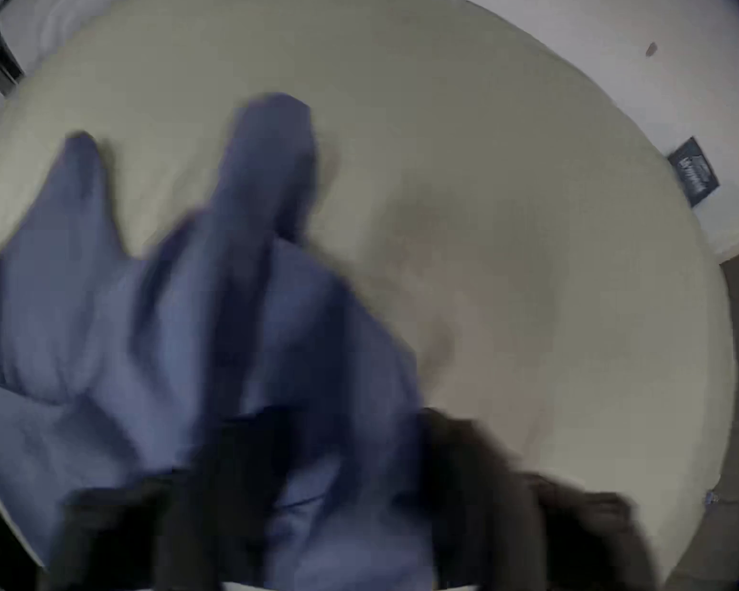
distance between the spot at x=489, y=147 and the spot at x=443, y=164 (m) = 0.042
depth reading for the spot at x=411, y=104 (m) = 0.151
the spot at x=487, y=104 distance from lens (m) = 0.160
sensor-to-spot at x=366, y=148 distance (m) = 0.145
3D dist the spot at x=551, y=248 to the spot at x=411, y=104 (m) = 0.132
